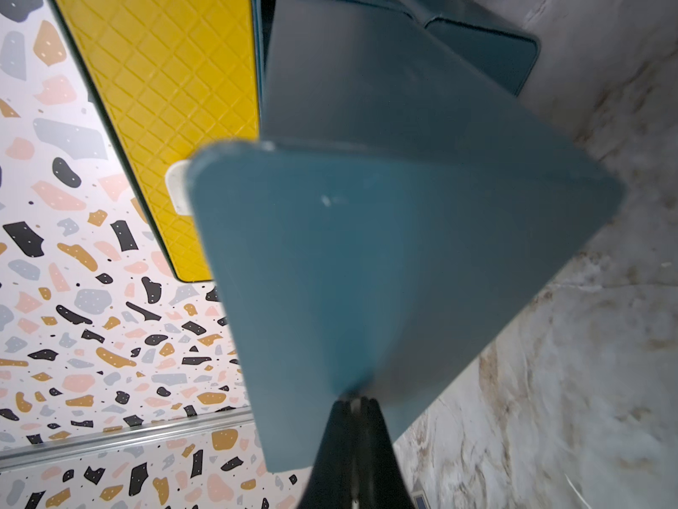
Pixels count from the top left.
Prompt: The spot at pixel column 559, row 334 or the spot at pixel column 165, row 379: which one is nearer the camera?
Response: The spot at pixel column 559, row 334

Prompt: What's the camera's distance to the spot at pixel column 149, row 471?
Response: Around 71.0 cm

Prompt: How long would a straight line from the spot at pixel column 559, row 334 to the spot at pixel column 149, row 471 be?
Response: Around 91.2 cm

